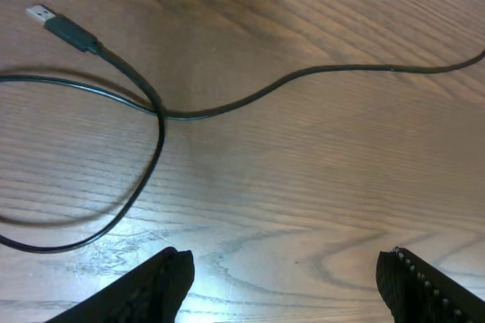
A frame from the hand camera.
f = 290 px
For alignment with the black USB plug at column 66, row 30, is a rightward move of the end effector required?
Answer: Nope.
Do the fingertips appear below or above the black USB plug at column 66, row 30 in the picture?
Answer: Below.
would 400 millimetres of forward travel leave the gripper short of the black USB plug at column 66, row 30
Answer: Nope.
